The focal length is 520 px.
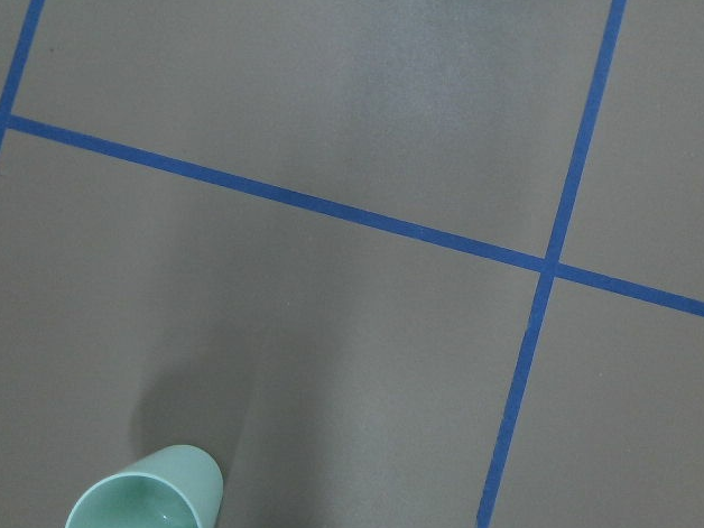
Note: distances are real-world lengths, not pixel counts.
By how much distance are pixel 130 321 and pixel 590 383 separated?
1.059 feet

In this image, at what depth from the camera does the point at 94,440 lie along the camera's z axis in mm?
359

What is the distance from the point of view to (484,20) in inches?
14.38

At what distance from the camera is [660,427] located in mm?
358

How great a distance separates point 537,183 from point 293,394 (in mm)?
225

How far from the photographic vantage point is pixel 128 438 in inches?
14.14

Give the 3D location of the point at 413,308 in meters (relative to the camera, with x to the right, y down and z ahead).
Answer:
(0.043, 0.031, 0.361)

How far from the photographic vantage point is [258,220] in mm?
363

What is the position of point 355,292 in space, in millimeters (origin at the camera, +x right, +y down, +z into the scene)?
(3, 20, 361)

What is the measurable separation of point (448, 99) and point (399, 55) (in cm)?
4.7

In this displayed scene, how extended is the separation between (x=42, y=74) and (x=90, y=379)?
0.219 m

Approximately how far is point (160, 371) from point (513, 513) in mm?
264

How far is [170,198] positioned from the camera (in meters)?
0.364

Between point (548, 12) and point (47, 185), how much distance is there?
1.230ft

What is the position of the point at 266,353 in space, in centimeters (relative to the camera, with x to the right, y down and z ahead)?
(-6.0, 6.2, 36.0)

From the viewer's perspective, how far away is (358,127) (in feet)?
1.195

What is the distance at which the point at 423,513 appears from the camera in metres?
0.357

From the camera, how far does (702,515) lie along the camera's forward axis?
356 mm
